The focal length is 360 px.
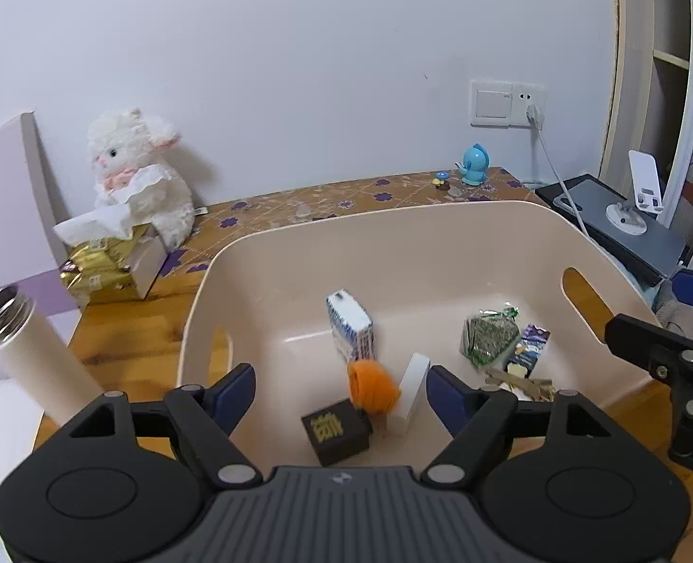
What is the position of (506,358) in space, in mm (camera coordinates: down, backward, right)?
(66, -280, 138)

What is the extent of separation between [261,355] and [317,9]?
0.486 m

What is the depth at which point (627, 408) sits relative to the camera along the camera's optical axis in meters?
0.234

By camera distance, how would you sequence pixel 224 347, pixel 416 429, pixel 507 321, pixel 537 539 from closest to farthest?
pixel 537 539
pixel 416 429
pixel 507 321
pixel 224 347

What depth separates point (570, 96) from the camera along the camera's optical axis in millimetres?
558

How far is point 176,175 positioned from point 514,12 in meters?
0.644

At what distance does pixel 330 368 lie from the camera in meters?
0.309

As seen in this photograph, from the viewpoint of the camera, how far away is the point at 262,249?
0.279 metres

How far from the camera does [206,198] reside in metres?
0.582

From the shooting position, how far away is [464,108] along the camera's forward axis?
0.558 m

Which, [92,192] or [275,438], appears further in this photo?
[92,192]

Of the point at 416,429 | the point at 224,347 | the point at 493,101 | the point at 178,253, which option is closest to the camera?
the point at 416,429

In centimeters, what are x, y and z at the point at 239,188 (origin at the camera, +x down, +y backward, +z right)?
(-16.1, -58.4, -18.4)

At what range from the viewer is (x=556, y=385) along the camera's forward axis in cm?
26.5

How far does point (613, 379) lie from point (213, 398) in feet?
0.870

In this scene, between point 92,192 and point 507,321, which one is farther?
point 92,192

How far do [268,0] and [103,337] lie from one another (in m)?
0.516

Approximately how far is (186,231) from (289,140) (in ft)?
0.728

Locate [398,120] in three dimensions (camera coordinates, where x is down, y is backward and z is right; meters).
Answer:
(-0.273, -0.557, 0.089)

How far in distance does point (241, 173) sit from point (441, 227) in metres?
0.400

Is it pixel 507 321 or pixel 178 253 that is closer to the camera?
pixel 507 321

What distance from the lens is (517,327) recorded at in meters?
0.297

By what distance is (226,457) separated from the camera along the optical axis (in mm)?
64
